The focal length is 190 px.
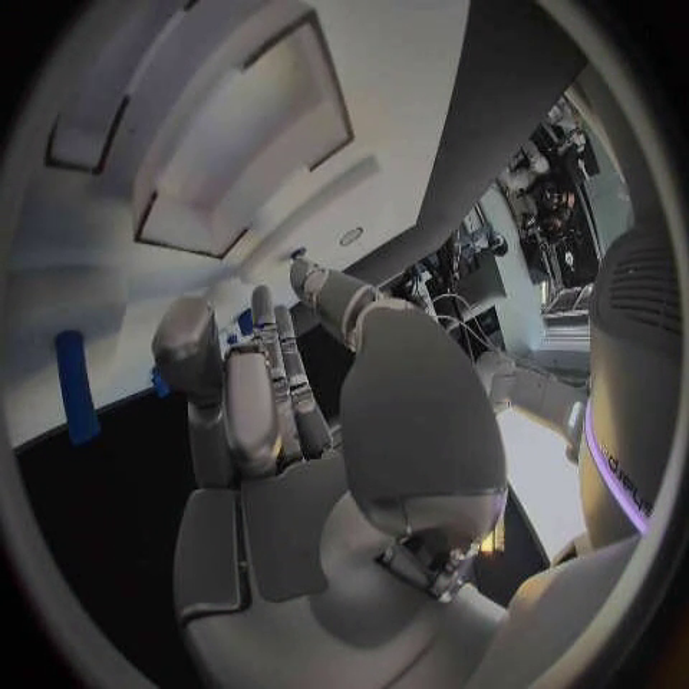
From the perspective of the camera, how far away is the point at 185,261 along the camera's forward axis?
0.266 ft

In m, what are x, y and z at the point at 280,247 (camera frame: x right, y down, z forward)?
(-0.039, -0.052, 0.119)

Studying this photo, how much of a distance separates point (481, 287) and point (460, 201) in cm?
135.4

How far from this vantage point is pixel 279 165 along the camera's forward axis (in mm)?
53

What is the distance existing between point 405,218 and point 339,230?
104mm

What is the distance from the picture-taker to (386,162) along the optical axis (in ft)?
0.317

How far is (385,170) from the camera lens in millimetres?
103

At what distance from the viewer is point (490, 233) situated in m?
1.025

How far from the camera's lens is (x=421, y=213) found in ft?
0.682

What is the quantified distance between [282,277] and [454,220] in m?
0.346

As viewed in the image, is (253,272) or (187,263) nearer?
(187,263)

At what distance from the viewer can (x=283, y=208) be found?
91 mm

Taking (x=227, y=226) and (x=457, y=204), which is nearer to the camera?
(x=227, y=226)

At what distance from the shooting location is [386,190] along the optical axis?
0.125 m

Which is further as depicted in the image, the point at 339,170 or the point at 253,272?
the point at 253,272

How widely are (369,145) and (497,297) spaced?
5.296 ft

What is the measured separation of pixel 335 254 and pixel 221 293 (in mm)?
111

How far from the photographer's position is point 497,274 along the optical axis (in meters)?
1.124

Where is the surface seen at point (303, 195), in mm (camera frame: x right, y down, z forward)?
(-19, -63, 90)

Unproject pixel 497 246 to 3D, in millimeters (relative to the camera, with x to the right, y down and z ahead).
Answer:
(1168, -582, 1076)

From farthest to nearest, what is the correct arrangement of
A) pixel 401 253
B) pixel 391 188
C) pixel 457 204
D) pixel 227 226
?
pixel 401 253, pixel 457 204, pixel 391 188, pixel 227 226

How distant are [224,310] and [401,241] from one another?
10.34 inches

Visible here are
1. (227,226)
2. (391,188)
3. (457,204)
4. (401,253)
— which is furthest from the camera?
(401,253)
